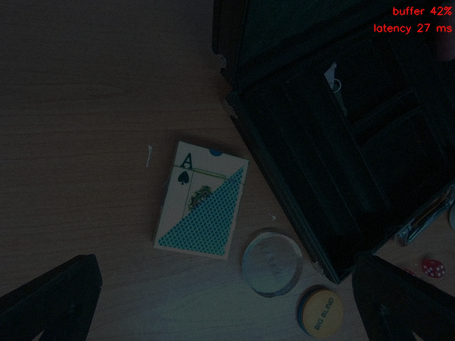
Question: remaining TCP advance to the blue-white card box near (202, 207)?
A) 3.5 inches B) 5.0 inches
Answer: B) 5.0 inches

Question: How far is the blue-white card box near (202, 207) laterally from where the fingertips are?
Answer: left 0.8 inches

